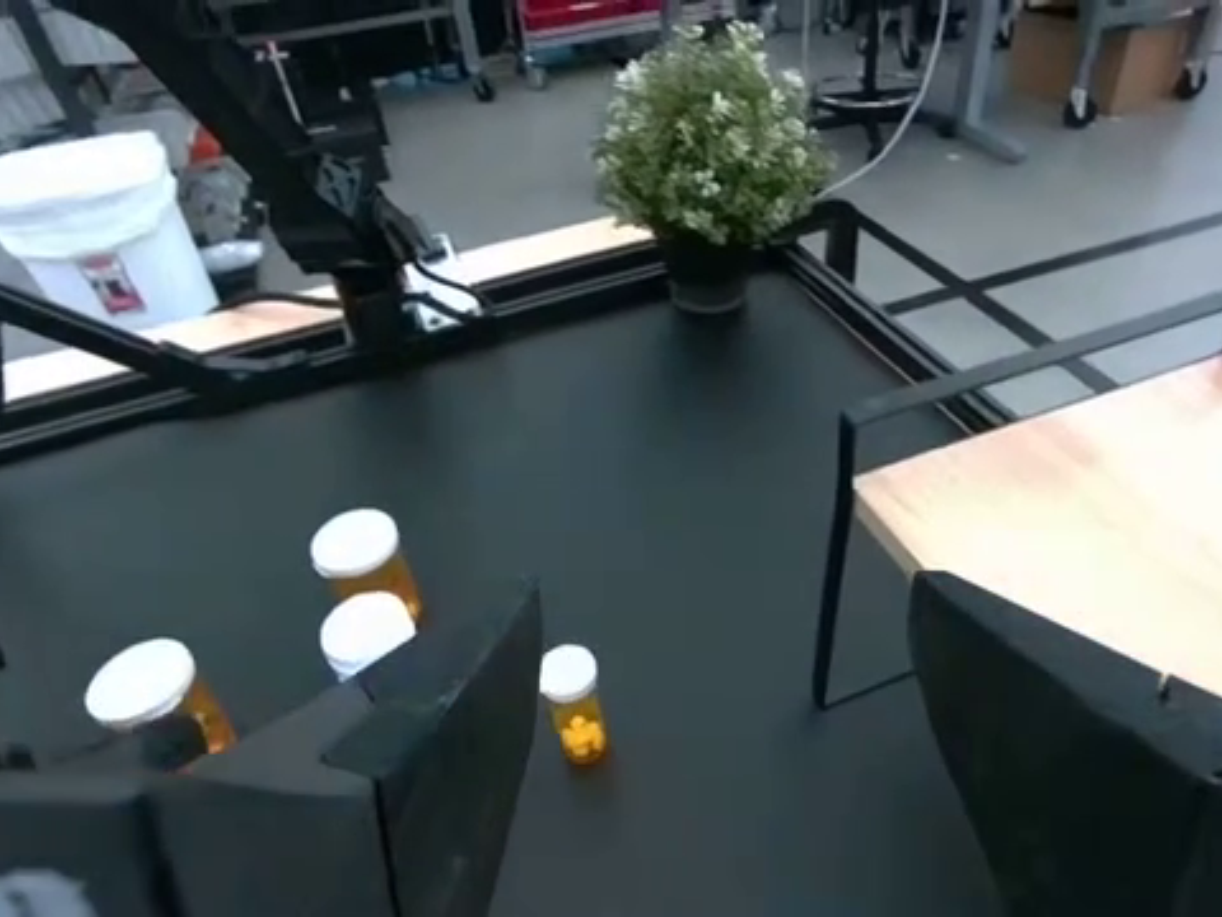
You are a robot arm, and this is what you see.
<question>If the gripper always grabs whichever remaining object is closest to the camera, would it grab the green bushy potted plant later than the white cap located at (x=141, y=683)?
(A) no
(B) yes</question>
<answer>B</answer>
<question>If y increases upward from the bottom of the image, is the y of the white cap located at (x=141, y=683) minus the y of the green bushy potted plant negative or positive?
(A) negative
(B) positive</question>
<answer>A</answer>
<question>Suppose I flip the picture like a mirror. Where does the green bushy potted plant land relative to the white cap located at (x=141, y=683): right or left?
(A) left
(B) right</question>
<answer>A</answer>
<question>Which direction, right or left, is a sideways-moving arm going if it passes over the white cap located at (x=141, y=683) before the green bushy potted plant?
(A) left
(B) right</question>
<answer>B</answer>
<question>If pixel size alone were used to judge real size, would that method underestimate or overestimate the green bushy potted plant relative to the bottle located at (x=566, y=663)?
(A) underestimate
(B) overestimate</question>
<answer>A</answer>
